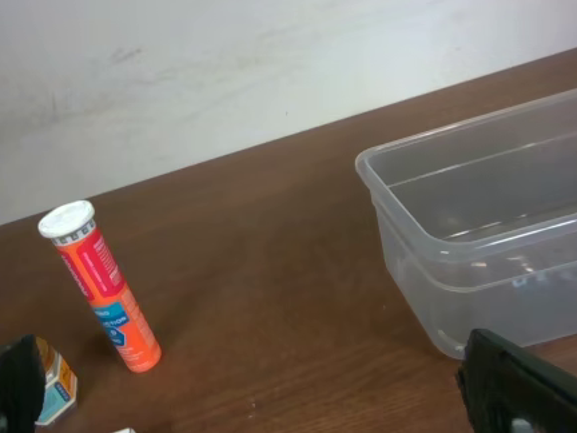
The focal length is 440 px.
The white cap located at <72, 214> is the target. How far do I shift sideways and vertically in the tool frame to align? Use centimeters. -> left: 11.1 cm; down: 5.0 cm
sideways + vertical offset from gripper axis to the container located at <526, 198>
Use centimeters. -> right: 21.9 cm; down: 7.9 cm
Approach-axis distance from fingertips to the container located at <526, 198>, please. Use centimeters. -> 24.4 cm
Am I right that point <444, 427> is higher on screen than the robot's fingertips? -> no
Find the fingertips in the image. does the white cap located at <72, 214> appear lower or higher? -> higher
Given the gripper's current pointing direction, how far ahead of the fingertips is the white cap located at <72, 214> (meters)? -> 0.161 m
